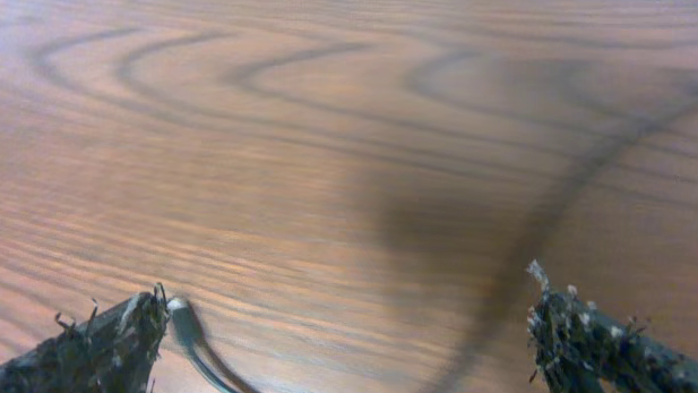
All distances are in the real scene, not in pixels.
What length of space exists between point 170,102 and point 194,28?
0.242 ft

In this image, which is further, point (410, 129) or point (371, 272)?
point (410, 129)

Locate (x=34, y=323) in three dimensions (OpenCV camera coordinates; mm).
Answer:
(-205, 83, 234)

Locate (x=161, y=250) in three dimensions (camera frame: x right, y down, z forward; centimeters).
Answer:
(-12.4, 3.6, 24.0)

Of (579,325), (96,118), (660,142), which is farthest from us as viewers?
(96,118)

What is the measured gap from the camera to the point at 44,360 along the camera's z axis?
0.063 m

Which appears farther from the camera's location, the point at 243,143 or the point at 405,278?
the point at 243,143

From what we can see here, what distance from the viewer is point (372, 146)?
246 mm

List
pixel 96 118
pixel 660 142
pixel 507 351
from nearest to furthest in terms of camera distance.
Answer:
1. pixel 507 351
2. pixel 660 142
3. pixel 96 118

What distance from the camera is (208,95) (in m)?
0.280

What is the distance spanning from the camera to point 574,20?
258mm

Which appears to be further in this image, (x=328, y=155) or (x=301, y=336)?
(x=328, y=155)

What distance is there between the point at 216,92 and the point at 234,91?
1.5cm

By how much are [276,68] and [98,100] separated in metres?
0.151

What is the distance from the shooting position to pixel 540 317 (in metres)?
0.093

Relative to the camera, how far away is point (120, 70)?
0.302m

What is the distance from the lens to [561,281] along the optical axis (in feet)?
0.661

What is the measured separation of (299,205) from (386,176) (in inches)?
2.34

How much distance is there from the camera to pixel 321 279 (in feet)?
0.720

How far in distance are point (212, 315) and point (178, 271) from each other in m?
0.038

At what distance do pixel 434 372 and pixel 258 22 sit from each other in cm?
28.6

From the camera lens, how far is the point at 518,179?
8.84 inches

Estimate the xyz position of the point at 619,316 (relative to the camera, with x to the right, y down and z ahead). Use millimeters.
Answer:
(141, 62, 192)
